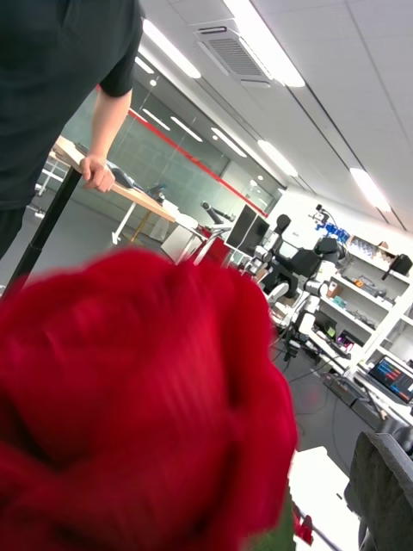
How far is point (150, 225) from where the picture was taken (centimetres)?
677.5

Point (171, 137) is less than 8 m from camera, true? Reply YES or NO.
YES

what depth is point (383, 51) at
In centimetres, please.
260.3

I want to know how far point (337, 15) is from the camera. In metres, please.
2.539

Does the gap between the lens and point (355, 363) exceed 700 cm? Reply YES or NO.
NO

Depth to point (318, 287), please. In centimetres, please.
205.0

